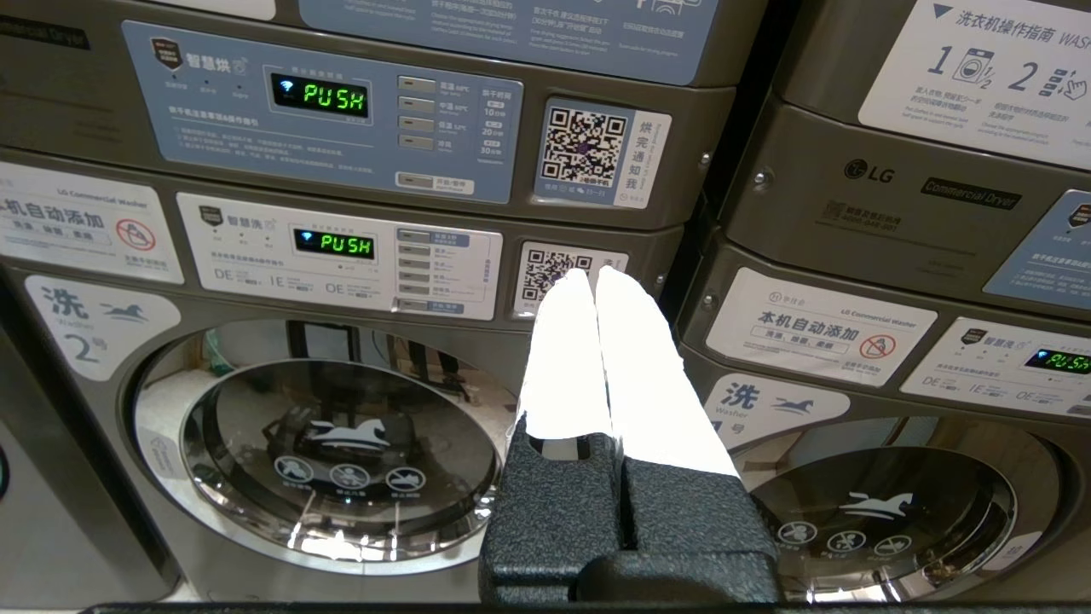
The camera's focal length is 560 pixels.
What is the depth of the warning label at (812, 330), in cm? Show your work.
Physical span ≈ 19.7 cm
Opposite edges: (720, 309), (907, 352)
Apparent span = √((907 - 720)² + (352 - 309)²) = 192 px
Distance = focal length · physical span / apparent span = 560 · 19.7 / 192 = 57.5 cm
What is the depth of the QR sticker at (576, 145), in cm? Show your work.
Physical span ≈ 6.2 cm
Opposite edges: (545, 141), (620, 152)
Apparent span = √((620 - 545)² + (152 - 141)²) = 76 px
Distance = focal length · physical span / apparent span = 560 · 6.2 / 76 = 45.7 cm
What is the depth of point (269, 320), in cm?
56.7
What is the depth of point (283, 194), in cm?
46.6
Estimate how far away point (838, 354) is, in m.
0.566
